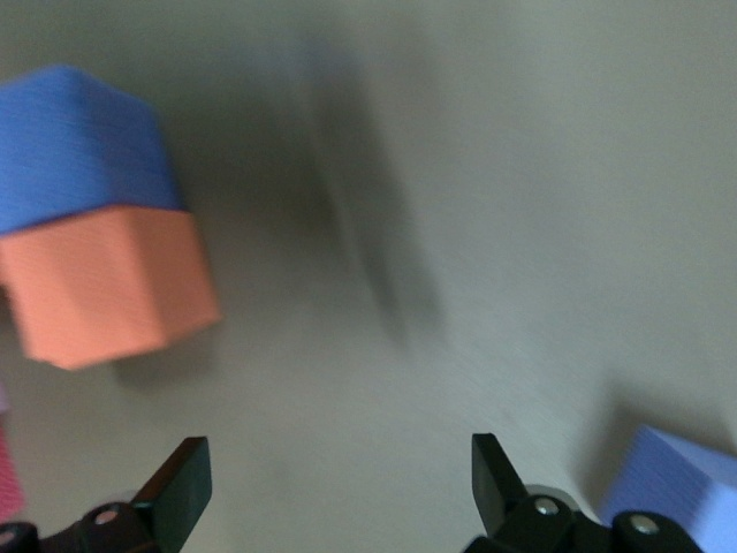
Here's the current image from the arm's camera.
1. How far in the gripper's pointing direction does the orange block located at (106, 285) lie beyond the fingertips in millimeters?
25
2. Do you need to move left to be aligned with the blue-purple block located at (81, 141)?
Yes
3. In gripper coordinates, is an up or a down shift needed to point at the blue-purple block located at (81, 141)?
up
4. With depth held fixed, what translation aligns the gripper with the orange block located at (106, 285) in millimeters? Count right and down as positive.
(-98, -55)
